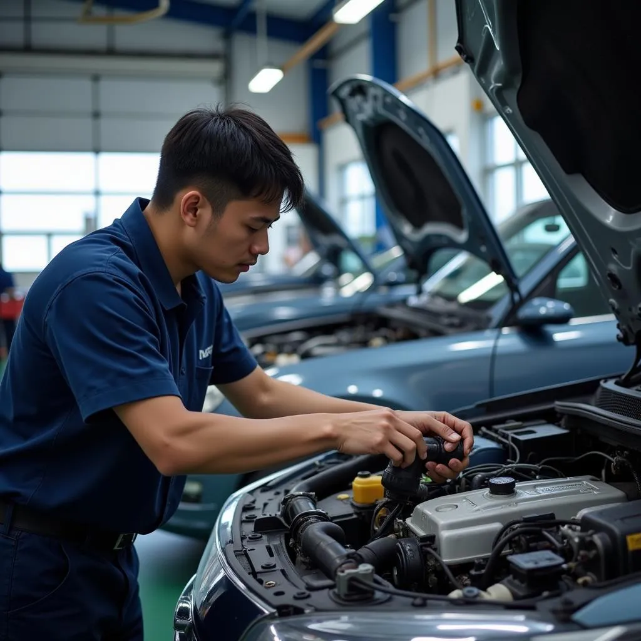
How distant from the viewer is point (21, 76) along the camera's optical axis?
605 inches

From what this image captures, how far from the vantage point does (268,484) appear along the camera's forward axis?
7.18ft

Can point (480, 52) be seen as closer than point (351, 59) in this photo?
Yes

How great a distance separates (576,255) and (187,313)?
229cm

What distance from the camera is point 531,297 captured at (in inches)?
137

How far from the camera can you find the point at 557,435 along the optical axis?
2.13 metres

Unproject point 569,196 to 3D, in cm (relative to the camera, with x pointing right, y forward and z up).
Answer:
(65, 205, 32)

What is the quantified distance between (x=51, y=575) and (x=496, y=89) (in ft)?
5.09

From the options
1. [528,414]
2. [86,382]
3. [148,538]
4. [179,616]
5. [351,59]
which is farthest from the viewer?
[351,59]

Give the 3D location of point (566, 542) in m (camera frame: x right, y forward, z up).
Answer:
(0.48, 1.54, -0.43)

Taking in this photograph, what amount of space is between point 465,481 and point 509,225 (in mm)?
2441

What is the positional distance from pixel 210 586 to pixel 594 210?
1301mm

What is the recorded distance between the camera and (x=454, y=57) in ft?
35.7

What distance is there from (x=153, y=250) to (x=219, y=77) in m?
15.5

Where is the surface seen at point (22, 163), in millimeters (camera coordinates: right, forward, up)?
(-5801, 15383, 3056)

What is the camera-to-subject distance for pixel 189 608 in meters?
1.86

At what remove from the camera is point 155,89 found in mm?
15930

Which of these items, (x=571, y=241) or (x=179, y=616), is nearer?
(x=179, y=616)

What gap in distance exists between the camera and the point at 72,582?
1.69 metres

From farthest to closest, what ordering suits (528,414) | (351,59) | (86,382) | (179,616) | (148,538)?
(351,59), (148,538), (528,414), (179,616), (86,382)

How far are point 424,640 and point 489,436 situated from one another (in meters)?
1.03

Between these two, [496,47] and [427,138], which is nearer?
[496,47]

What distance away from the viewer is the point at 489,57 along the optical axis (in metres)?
1.98
